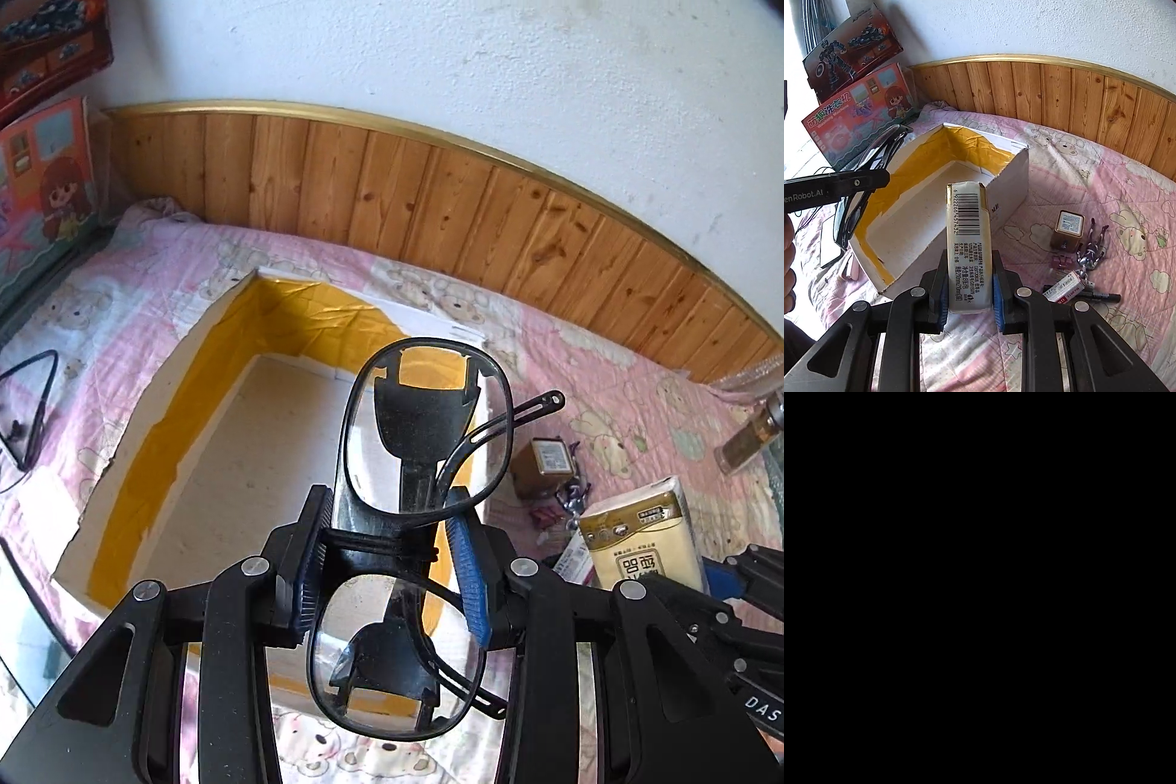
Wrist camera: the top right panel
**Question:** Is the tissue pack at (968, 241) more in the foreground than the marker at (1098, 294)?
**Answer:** Yes

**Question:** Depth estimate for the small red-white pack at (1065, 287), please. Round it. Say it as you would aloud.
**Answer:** Twenty-one centimetres

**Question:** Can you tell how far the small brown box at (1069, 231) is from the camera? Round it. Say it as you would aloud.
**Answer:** Twenty-seven centimetres

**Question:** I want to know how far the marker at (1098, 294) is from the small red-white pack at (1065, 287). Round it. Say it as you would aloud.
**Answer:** Seven centimetres

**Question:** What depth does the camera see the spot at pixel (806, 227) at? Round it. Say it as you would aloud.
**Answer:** Forty-four centimetres

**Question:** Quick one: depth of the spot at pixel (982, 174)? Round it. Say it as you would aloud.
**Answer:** Forty-five centimetres

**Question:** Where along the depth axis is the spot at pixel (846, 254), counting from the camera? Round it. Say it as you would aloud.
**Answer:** Thirty-four centimetres

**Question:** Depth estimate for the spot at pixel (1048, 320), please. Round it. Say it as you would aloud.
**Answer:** Six centimetres

